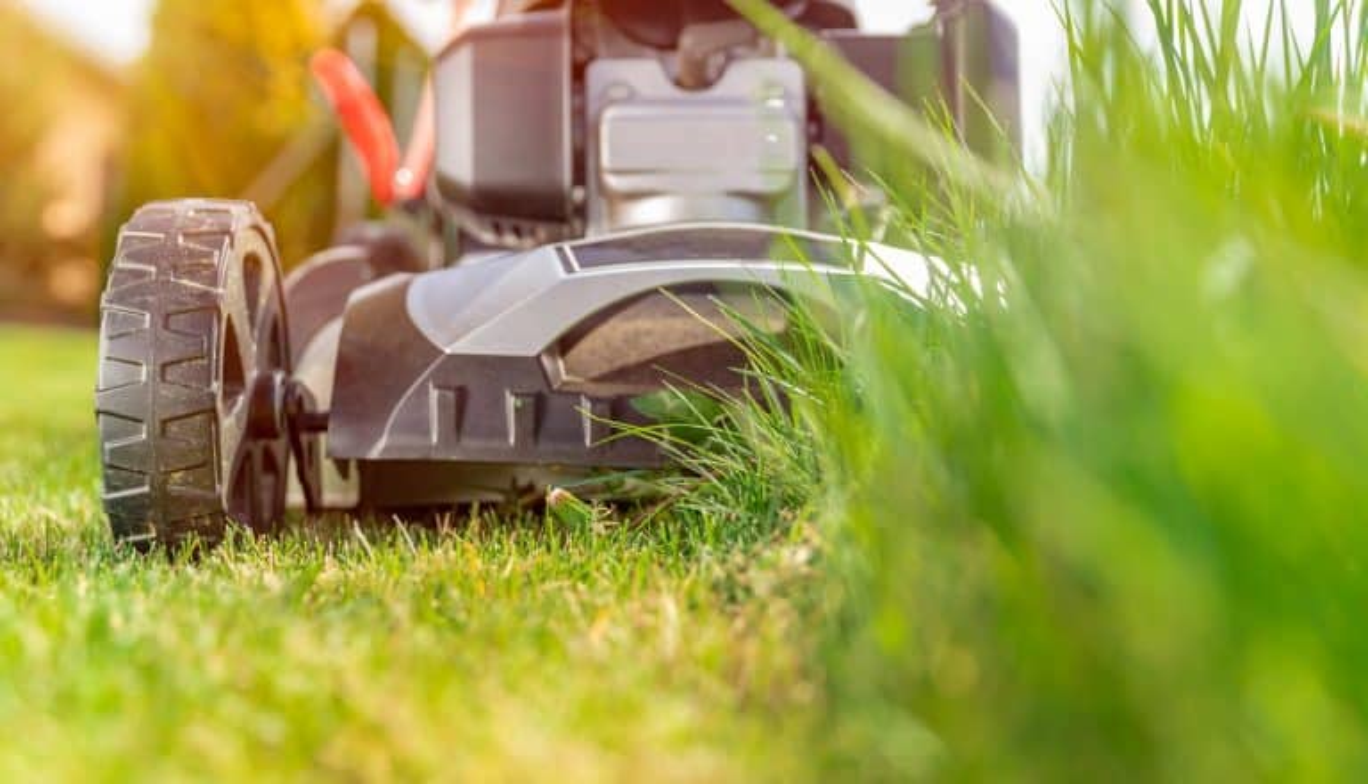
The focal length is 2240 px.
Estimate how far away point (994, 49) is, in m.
1.590
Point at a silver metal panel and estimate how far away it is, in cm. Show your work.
Pixel: (574, 294)
Opposite edges: (408, 310), (937, 262)
Apparent span = sqrt((937 - 408)^2 + (310 - 262)^2) = 531 px
True span ≈ 32.1 cm
Depth = focal length * true span / apparent span = 2240 * 32.1 / 531 = 135.4 cm
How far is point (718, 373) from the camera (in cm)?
137.6
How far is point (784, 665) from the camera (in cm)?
94.3
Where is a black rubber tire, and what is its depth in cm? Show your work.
Pixel: (193, 375)
Opposite edges: (179, 546), (196, 200)
Apparent span = sqrt((196 - 179)^2 + (546 - 200)^2) = 346 px
True span ≈ 19.5 cm
Depth = focal length * true span / apparent span = 2240 * 19.5 / 346 = 126.2 cm
